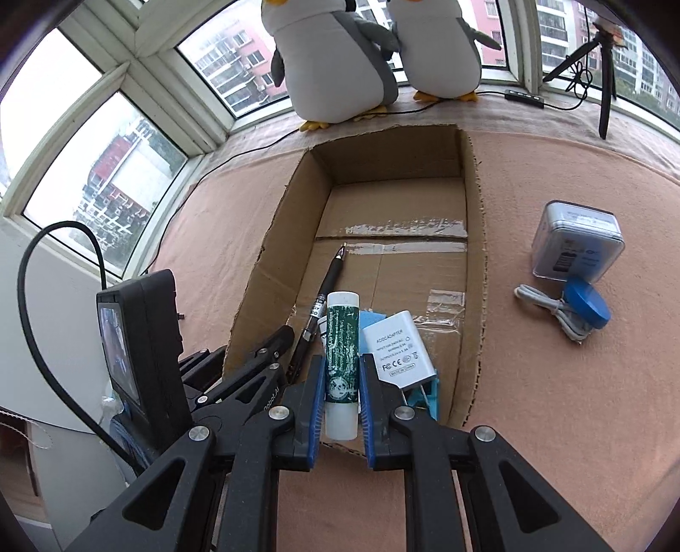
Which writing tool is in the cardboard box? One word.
Pen

How far into the scene is the green-labelled white lip balm tube located at x=341, y=361, counting from the camera? Answer in a sentence.
The green-labelled white lip balm tube located at x=341, y=361 sits about 0.114 meters away.

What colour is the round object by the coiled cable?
Blue

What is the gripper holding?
The gripper is holding a white tube with a green label.

